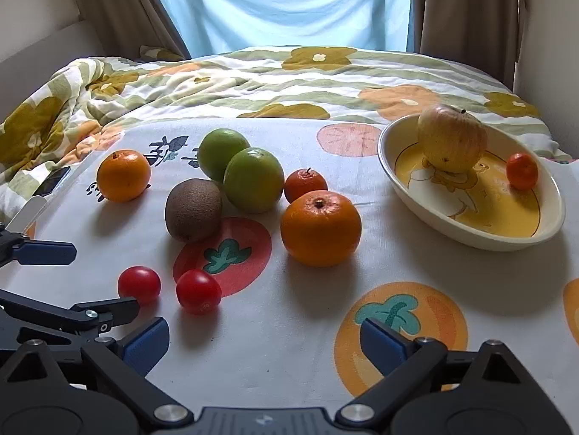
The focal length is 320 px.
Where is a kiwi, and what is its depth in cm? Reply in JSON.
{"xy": [193, 209], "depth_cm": 25.1}
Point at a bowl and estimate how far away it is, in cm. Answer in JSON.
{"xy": [474, 207], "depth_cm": 24.0}
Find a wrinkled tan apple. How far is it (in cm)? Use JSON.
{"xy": [453, 140], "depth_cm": 23.4}
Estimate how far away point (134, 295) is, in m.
0.22
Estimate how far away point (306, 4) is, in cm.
120.3
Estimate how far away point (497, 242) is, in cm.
18.2
